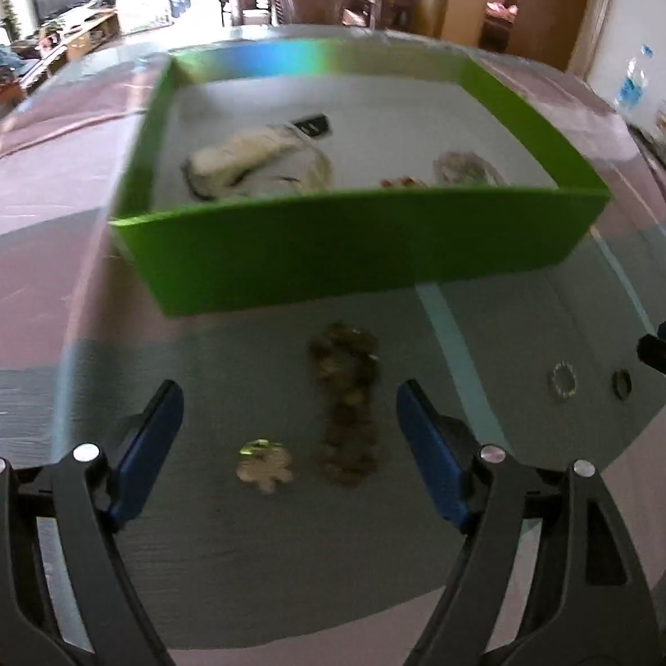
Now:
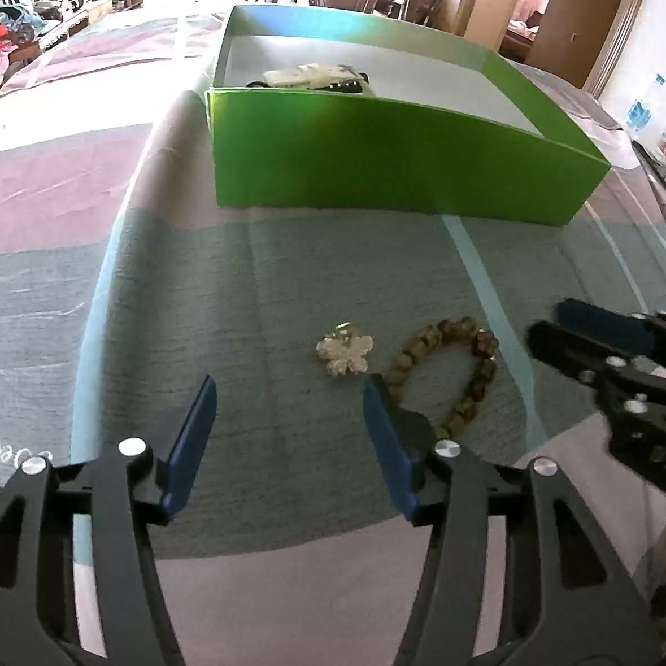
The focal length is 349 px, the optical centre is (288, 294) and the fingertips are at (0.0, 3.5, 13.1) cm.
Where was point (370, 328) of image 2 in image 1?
[318, 437]
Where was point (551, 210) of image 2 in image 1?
[545, 254]
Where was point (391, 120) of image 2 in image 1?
[342, 213]
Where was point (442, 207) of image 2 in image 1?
[419, 277]
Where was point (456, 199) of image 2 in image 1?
[435, 266]
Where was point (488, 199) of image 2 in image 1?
[471, 259]
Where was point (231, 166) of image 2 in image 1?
[167, 281]
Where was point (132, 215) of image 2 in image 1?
[78, 347]
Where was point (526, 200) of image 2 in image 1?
[517, 250]
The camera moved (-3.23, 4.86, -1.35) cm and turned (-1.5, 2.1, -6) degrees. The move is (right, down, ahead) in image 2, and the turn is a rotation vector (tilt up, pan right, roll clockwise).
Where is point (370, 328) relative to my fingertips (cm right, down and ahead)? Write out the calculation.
Same point in image 1: (318, 437)
Lens distortion: too large to triangulate
Depth ≈ 15.8 cm
Right of the camera = (x − centre x) × depth ÷ focal length = (370 − 288) × 15.8 ÷ 349 = 3.7 cm
Down from the camera = (y − centre y) × depth ÷ focal length = (328 − 294) × 15.8 ÷ 349 = 1.5 cm
Offset = (right, down, depth) − fingertips = (3.7, 1.5, 15.8) − (0.0, 3.5, 13.1) = (3.7, -2.0, 2.7) cm
Would the fingertips close on that exact spot? no
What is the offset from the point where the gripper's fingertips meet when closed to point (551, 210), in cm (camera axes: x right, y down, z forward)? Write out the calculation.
Same point in image 1: (545, 254)
Lens distortion: too large to triangulate
Depth ≈ 20.2 cm
Right of the camera ≈ 19.8 cm
Down from the camera ≈ -6.3 cm
Offset = (right, down, depth) − fingertips = (19.8, -6.3, 20.2) − (0.0, 3.5, 13.1) = (19.8, -9.8, 7.1) cm
Would the fingertips close on that exact spot? no
